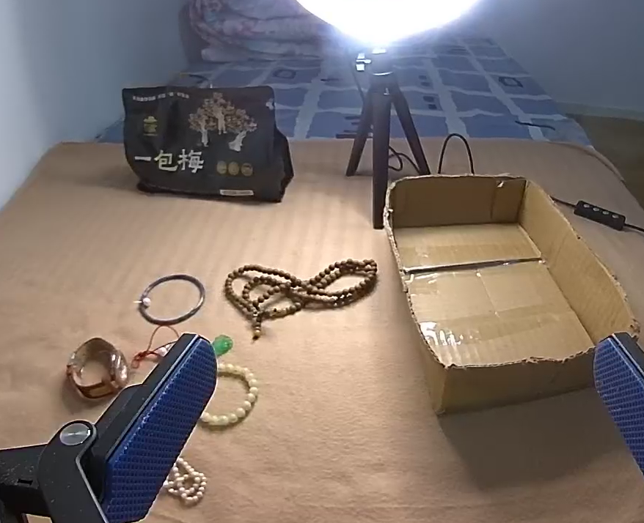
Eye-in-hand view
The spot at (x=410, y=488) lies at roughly 28 cm from the camera.
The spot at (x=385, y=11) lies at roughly 42 cm from the camera.
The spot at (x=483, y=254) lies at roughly 45 cm from the camera.
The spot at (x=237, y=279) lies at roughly 46 cm from the camera.
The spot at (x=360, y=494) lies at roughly 28 cm from the camera.
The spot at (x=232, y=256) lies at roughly 49 cm from the camera.
